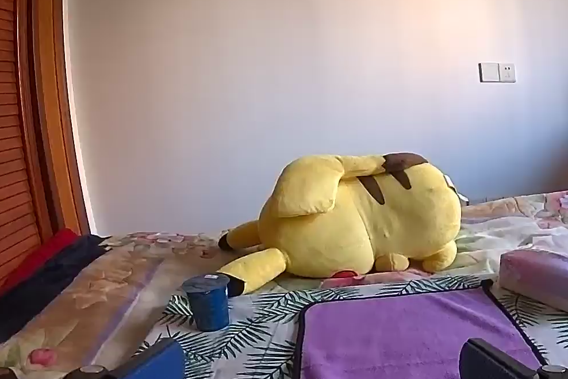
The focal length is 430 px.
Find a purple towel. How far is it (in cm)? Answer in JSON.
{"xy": [407, 351], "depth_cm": 48.4}
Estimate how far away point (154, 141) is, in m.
1.742
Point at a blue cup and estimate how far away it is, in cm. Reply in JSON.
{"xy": [205, 301], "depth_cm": 56.2}
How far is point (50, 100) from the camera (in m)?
1.500
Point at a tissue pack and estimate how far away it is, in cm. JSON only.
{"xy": [551, 278], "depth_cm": 54.3}
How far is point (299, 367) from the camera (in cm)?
47.0
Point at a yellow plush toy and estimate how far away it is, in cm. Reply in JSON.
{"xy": [361, 219], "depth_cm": 77.2}
